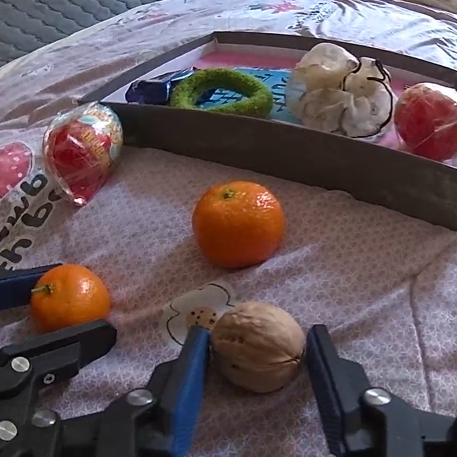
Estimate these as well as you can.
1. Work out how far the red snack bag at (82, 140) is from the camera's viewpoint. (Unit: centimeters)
~16.5 cm
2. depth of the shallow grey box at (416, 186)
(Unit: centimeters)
~16.0 cm
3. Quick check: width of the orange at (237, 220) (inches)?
~1.5 in
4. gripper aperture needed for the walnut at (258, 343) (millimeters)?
~33 mm
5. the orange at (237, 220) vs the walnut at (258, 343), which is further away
the orange
